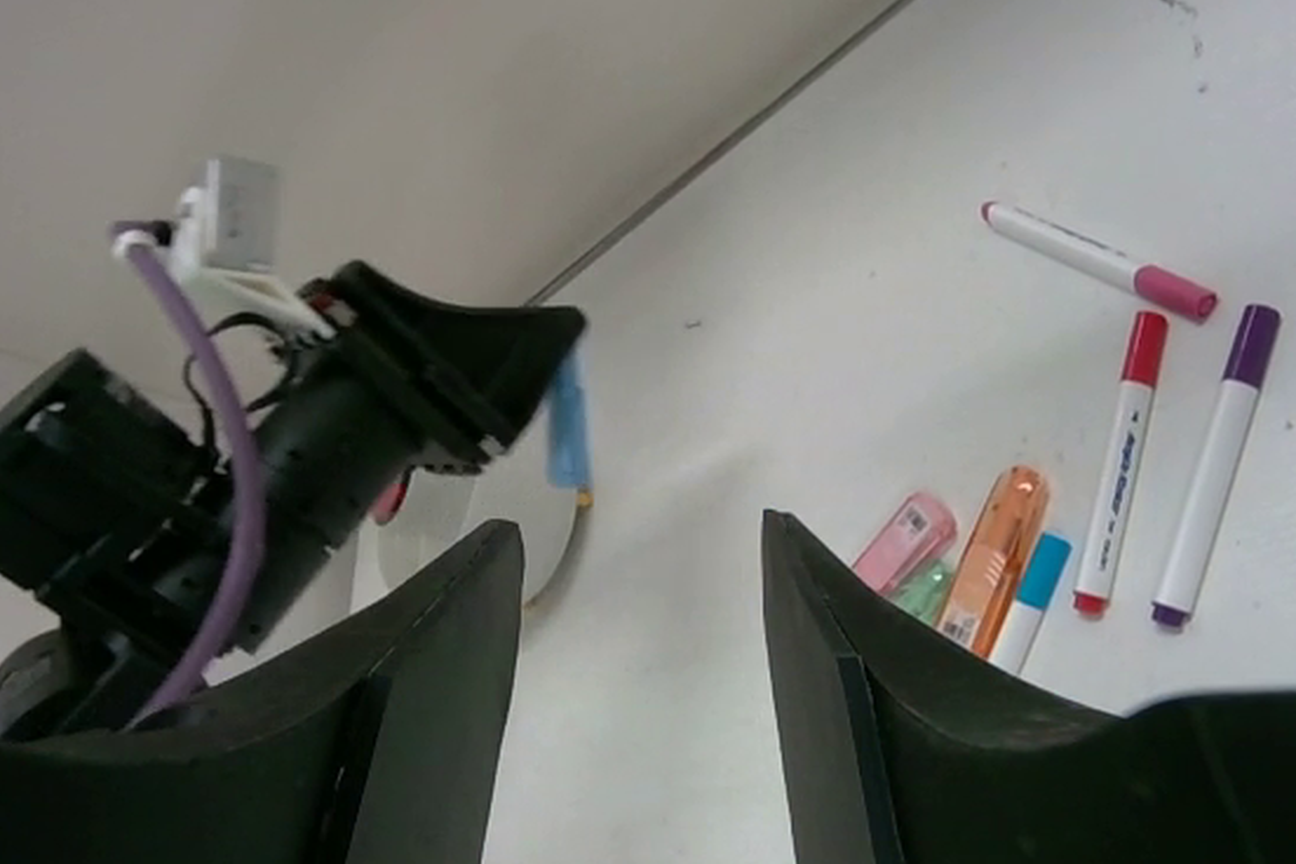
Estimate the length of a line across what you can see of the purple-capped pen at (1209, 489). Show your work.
Real span ~ 12.3 cm
Endpoints: (1167, 628), (1265, 307)
Apparent span = sqrt((1265 - 1167)**2 + (628 - 307)**2) = 336 px
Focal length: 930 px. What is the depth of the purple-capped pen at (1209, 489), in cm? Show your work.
Distance = focal length * real span / apparent span = 930 * 12.3 / 336 = 34.0 cm
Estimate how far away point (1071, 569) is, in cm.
37.2
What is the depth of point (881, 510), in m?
0.45
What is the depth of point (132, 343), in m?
0.86
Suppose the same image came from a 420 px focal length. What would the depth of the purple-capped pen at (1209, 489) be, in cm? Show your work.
Distance = focal length * real span / apparent span = 420 * 12.3 / 336 = 15.4 cm
